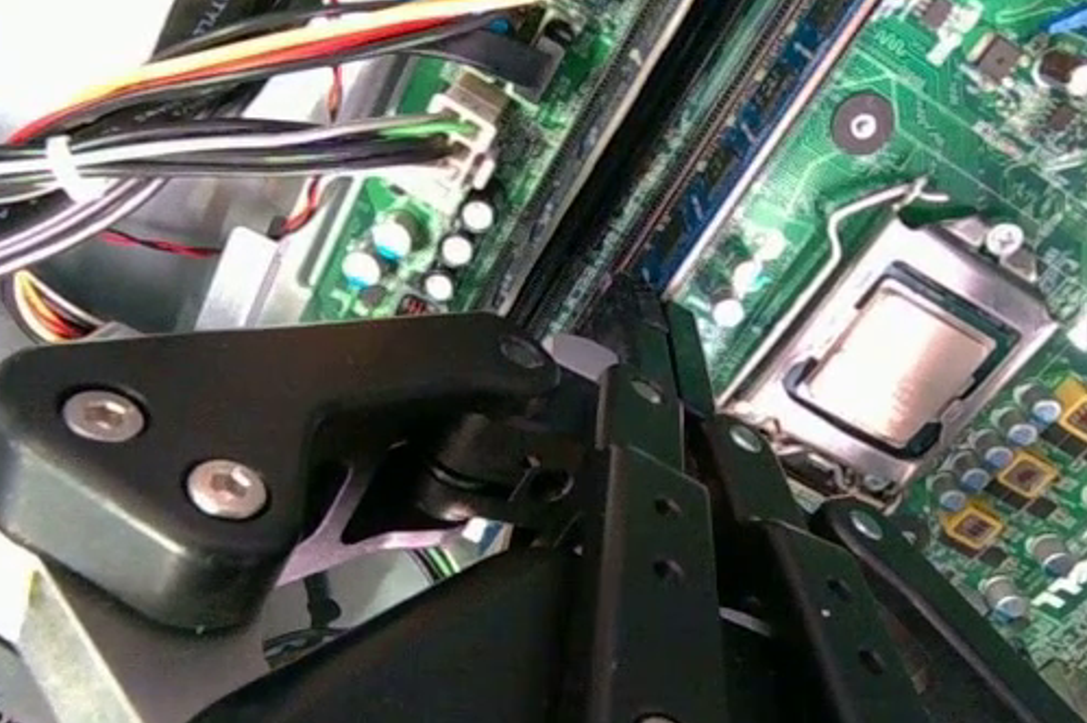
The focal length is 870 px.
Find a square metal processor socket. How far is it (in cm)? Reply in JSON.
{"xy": [894, 397], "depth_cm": 19.1}
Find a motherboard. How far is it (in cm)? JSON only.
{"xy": [948, 186], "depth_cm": 17.2}
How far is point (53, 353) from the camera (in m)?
0.079
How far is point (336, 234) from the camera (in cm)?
19.0
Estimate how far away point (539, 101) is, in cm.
15.5
